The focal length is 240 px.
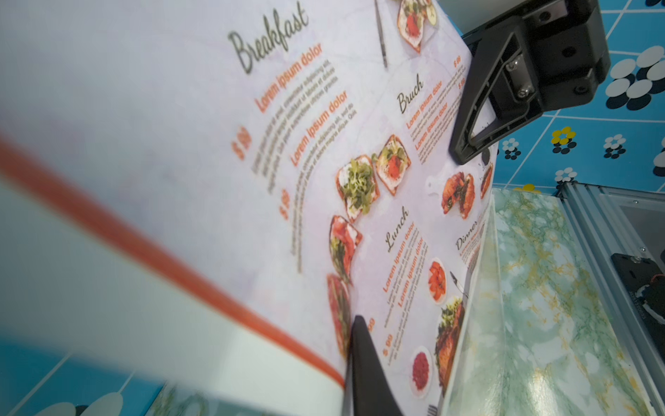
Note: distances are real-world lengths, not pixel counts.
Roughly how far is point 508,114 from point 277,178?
0.187 metres

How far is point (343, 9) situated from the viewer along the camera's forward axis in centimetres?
9.3

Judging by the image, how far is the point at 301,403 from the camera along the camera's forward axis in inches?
2.56

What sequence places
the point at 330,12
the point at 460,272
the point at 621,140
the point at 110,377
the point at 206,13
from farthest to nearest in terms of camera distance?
the point at 621,140 → the point at 110,377 → the point at 460,272 → the point at 330,12 → the point at 206,13

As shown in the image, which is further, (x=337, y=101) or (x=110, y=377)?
(x=110, y=377)

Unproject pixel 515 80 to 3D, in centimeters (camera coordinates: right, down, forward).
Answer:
(13.1, -8.6, 15.8)

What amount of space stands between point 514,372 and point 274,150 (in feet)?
1.624

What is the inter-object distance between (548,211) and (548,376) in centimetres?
36.8

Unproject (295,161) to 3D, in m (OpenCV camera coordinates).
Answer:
(-0.013, -0.015, 0.082)

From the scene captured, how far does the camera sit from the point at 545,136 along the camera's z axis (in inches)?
22.02

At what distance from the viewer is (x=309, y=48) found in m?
0.084

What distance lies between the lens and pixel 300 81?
0.083 meters

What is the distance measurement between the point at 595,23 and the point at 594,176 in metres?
0.702

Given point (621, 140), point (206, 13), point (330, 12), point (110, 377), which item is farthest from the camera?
point (621, 140)

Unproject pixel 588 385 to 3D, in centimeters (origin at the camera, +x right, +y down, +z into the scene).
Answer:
(38.3, 25.0, 34.8)

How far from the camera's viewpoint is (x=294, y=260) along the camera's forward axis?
8.0 centimetres

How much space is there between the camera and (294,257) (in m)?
0.080

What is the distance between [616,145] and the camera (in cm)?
52.5

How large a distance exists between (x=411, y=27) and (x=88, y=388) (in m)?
0.499

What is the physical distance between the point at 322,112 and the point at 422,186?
0.082 metres

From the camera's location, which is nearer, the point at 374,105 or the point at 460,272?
the point at 374,105

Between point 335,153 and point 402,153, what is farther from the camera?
point 402,153

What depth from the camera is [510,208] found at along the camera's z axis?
0.579 metres
